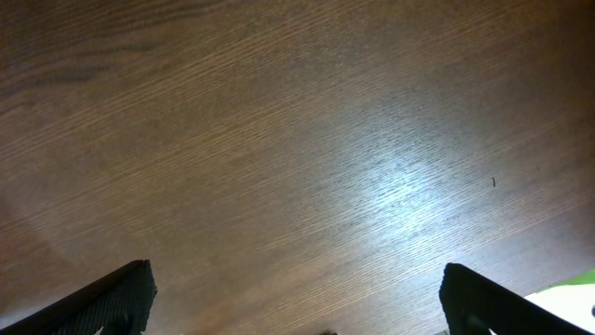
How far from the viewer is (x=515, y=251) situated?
308mm

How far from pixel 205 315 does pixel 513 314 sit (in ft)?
0.95

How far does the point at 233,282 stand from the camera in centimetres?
28.4

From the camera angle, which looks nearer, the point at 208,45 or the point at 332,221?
the point at 208,45

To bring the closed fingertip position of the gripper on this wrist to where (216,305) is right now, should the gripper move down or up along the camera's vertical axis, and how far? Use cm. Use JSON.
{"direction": "down", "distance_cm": 10.0}

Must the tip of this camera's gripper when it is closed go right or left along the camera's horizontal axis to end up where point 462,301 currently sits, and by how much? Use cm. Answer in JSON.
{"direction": "right", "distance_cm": 4.7}

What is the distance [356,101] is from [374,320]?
23.2cm

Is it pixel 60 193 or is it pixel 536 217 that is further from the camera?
pixel 536 217

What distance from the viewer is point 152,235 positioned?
0.853 ft

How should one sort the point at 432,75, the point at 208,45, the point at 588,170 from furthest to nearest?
the point at 588,170, the point at 432,75, the point at 208,45

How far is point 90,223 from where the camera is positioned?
0.25m

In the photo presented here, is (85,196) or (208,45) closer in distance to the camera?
(208,45)

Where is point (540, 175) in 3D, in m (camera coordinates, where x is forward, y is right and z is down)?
(0.281, 0.231, 0.008)

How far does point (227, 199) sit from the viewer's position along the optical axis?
0.26 metres

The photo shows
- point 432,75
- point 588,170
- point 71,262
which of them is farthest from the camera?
point 588,170

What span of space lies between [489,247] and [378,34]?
238 millimetres

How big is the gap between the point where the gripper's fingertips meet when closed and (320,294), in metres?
0.23

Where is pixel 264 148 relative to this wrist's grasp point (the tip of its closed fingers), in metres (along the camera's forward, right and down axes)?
(0.150, -0.024, -0.049)

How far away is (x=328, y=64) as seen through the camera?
22.8 centimetres

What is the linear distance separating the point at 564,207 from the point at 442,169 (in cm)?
14.3

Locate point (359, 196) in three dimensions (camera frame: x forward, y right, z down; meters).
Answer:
(0.268, 0.057, 0.027)

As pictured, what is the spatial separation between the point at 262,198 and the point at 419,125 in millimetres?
146

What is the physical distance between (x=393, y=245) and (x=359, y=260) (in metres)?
0.04

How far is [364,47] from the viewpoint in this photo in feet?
0.74

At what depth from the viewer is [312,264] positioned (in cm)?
28.7

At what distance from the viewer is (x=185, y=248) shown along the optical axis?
0.877 feet

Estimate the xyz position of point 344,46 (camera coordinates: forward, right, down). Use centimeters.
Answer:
(22.5, 3.7, -9.0)
